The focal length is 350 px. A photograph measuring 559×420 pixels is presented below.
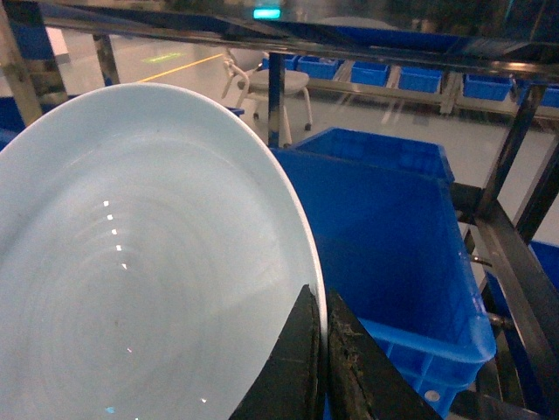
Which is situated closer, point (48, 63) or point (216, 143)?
point (216, 143)

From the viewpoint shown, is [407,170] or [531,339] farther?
[407,170]

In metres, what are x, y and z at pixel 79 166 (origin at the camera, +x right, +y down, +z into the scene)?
(-0.087, -0.021, 0.148)

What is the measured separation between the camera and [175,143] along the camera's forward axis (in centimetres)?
13.6

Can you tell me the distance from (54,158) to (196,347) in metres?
0.099

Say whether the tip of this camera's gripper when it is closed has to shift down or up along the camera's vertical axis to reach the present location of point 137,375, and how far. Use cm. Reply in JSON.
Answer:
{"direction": "down", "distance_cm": 3.3}

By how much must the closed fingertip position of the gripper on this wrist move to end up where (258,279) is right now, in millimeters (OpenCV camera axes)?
(-18, -2, 14)

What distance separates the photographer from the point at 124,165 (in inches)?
5.70

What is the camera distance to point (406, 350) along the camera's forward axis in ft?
0.802

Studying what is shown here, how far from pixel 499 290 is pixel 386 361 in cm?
76.9

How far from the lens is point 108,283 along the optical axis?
139 mm

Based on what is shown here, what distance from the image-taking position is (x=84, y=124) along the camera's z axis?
139mm

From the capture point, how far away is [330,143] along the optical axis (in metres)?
1.028

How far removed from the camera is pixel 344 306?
0.283ft

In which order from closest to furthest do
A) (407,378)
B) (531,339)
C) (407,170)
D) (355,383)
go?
1. (355,383)
2. (407,378)
3. (531,339)
4. (407,170)

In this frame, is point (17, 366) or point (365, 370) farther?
point (17, 366)

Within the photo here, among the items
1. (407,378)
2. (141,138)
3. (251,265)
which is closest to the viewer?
(251,265)

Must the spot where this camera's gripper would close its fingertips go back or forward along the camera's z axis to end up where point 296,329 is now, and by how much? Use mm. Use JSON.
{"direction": "back", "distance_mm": 23}

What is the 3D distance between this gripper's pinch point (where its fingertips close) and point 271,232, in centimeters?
2.6

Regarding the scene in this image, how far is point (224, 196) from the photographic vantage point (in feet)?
0.415

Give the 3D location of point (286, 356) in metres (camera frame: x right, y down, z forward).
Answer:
(0.000, 0.028, 0.072)

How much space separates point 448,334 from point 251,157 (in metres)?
0.293

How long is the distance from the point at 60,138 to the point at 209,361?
0.107 metres

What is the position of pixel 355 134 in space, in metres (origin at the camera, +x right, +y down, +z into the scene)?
(0.219, -0.255, 1.076)

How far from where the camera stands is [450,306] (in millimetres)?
338

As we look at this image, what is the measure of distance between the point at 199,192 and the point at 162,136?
28 mm

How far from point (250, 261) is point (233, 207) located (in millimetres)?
20
